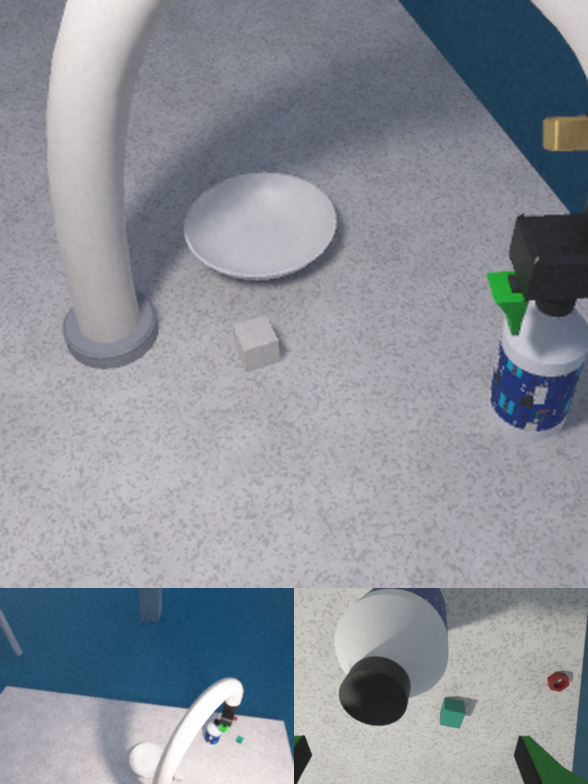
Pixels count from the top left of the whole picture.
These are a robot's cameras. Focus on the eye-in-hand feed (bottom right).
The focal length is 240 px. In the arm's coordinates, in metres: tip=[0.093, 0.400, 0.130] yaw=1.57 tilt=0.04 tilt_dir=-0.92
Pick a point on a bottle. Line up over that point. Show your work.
Bottle: pixel (391, 641)
Spot straight below the gripper: (427, 638)
Error right in the image ≈ -0.010 m
Error up in the image ≈ 0.049 m
Image right, in the arm's axes = (cos(yaw), sin(yaw)) = (cos(1.57), sin(1.57)) = (0.001, 1.000)
Image up, in the arm's axes = (-sin(yaw), cos(yaw)) = (-1.000, 0.001)
Move = error right * image right + error up * image up = -0.010 * (0.001, 1.000) + 0.049 * (-1.000, 0.001) = (-0.049, -0.010) m
New position = tip + move = (0.093, 0.400) + (-0.049, -0.010) = (0.044, 0.390) m
Distance to move = sqrt((-0.049)^2 + (-0.010)^2) = 0.050 m
Already lined up (within 0.02 m)? 0.050 >= 0.02, so no
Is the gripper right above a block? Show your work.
Block: pixel (452, 713)
Spot straight below the gripper: (427, 638)
Error right in the image ≈ 0.030 m
Error up in the image ≈ -0.080 m
Image right, in the arm's axes = (cos(yaw), sin(yaw)) = (cos(1.57), sin(1.57)) = (0.001, 1.000)
Image up, in the arm's axes = (-sin(yaw), cos(yaw)) = (-1.000, 0.001)
Move = error right * image right + error up * image up = 0.030 * (0.001, 1.000) + (-0.080) * (-1.000, 0.001) = (0.080, 0.030) m
New position = tip + move = (0.093, 0.400) + (0.080, 0.030) = (0.173, 0.430) m
Distance to move = sqrt(0.080^2 + 0.030^2) = 0.085 m
Lined up (within 0.02 m)? 0.085 >= 0.02, so no
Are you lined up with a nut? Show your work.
Nut: pixel (558, 685)
Spot straight below the gripper: (427, 638)
Error right in the image ≈ 0.151 m
Error up in the image ≈ -0.053 m
Image right, in the arm's axes = (cos(yaw), sin(yaw)) = (cos(1.57), sin(1.57)) = (0.001, 1.000)
Image up, in the arm's axes = (-sin(yaw), cos(yaw)) = (-1.000, 0.001)
Move = error right * image right + error up * image up = 0.151 * (0.001, 1.000) + (-0.053) * (-1.000, 0.001) = (0.053, 0.151) m
New position = tip + move = (0.093, 0.400) + (0.053, 0.151) = (0.146, 0.551) m
Distance to move = sqrt(0.053^2 + 0.151^2) = 0.160 m
Lined up (within 0.02 m)? 0.160 >= 0.02, so no
